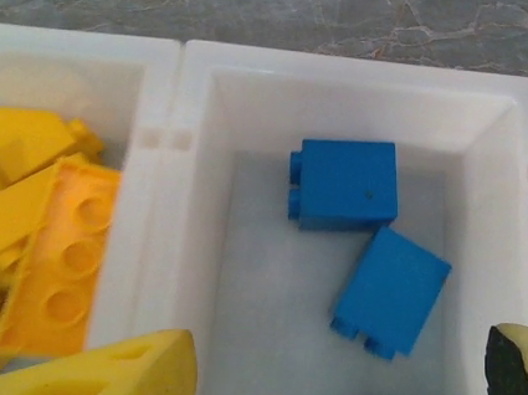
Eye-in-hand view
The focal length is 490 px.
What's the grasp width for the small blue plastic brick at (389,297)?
~3.1 centimetres
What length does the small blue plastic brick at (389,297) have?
~4.4 centimetres
